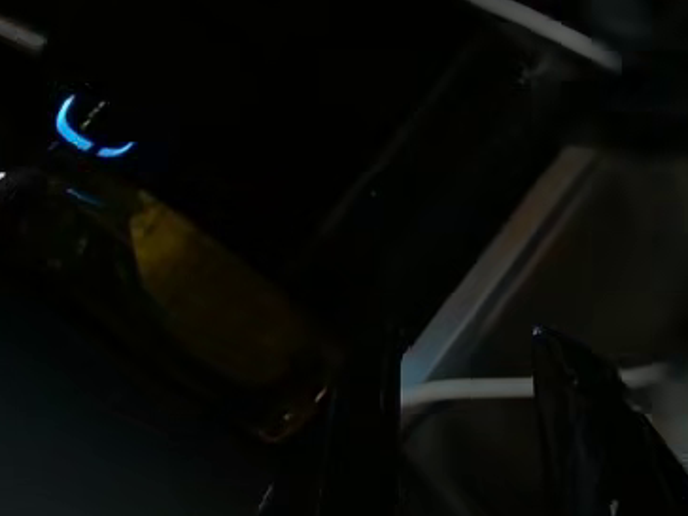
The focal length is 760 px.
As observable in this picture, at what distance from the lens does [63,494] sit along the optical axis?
0.310 m

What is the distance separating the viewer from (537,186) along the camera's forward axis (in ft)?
1.447

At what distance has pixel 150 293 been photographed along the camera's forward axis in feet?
1.519

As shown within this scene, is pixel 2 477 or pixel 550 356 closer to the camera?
pixel 550 356

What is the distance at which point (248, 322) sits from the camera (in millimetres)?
462

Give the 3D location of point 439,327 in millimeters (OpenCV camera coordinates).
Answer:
(55, 41, 433)

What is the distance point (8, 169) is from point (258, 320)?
16.1cm

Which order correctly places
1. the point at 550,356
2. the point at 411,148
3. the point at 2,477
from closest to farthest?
the point at 550,356 → the point at 2,477 → the point at 411,148

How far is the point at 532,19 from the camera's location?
1.385 ft

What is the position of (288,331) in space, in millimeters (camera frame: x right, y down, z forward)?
(-33, 45, 461)

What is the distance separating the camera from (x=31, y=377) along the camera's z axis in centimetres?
31.8

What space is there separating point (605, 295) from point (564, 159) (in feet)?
0.276

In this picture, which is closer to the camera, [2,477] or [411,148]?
[2,477]

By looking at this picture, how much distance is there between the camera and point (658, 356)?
1.426ft

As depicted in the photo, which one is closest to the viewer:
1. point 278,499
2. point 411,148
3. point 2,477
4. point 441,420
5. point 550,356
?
point 278,499

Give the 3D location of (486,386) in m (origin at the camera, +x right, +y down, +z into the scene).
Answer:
(0.074, 0.067, 0.387)

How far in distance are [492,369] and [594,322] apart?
0.069m

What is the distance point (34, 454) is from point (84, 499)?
0.027 meters

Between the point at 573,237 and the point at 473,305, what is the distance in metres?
0.071

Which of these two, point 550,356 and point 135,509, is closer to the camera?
point 550,356

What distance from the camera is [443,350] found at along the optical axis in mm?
422

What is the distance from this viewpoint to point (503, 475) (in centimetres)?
37.0

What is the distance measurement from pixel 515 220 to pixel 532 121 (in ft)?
0.252
